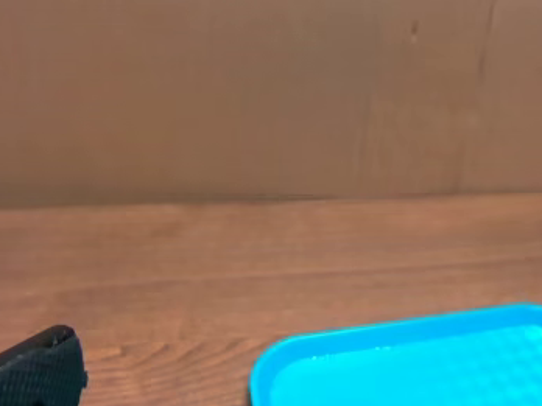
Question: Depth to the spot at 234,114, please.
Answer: about 24.6 in

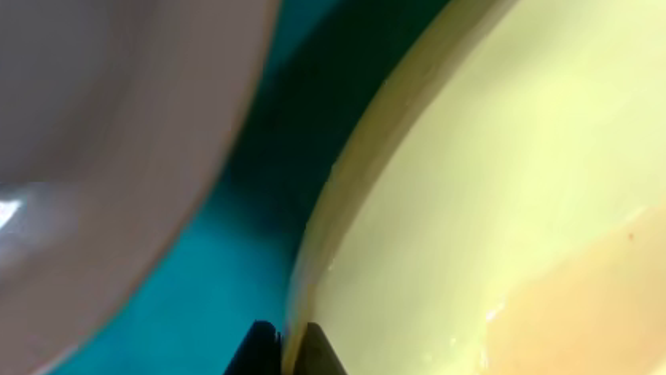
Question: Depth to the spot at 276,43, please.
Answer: about 3.6 in

